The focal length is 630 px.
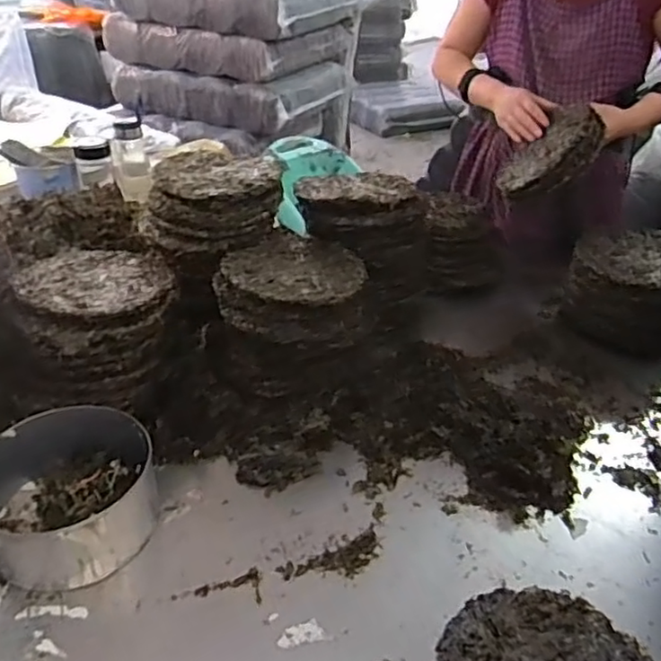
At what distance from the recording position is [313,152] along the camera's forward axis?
5.222 ft

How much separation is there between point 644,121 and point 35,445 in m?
1.270

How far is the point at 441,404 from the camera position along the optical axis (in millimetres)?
940

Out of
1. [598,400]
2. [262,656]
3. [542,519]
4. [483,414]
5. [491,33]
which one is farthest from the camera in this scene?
[491,33]

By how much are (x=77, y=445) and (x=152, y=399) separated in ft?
0.345

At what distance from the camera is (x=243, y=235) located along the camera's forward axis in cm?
95.7

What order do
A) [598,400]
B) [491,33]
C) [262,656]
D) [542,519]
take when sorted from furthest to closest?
1. [491,33]
2. [598,400]
3. [542,519]
4. [262,656]

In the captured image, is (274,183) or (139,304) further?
(274,183)

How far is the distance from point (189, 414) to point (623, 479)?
60.0 centimetres

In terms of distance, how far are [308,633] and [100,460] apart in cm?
34.8

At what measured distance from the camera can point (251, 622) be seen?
674 mm

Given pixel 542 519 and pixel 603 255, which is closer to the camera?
pixel 542 519

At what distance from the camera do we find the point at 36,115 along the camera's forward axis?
6.742 ft

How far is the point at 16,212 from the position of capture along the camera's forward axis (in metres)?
1.266

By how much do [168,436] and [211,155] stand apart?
1.593ft

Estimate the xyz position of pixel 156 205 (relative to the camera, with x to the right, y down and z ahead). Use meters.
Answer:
(-0.265, -0.193, 0.967)

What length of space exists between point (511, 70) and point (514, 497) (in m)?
0.941

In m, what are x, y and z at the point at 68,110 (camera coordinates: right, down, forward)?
(-0.851, -0.720, 2.052)

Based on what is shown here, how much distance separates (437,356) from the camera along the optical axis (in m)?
1.072

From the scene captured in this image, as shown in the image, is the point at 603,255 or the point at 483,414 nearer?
the point at 483,414

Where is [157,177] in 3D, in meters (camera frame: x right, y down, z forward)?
(-0.274, -0.245, 1.003)

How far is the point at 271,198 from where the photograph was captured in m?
0.996

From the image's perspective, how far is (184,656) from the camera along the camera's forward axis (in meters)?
0.644
